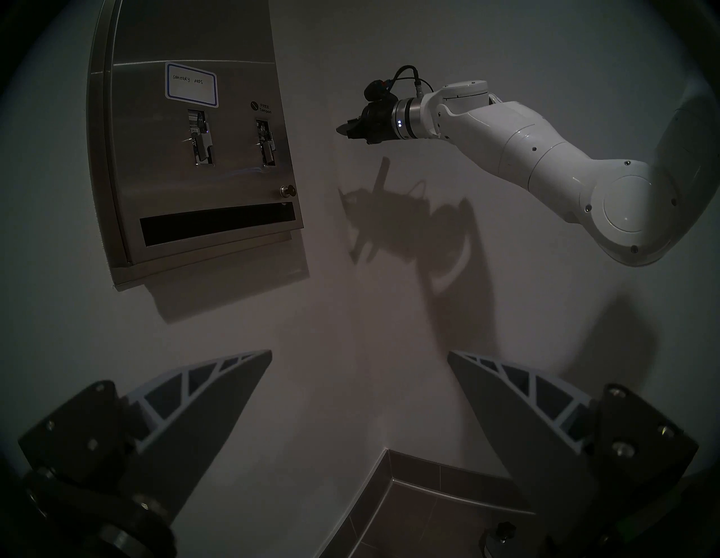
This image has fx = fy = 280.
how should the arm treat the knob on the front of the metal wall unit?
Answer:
Grip it lightly and turn it slowly, without prying on the panel.
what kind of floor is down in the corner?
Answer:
dark tile
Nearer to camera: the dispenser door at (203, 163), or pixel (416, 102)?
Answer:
The dispenser door at (203, 163), it seems.
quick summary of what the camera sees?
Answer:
A dim room corner with a stainless steel dispenser on the wall, a white robot arm reaching in from the right, and two gripper fingers in the foreground.
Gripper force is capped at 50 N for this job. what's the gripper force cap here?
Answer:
50 N
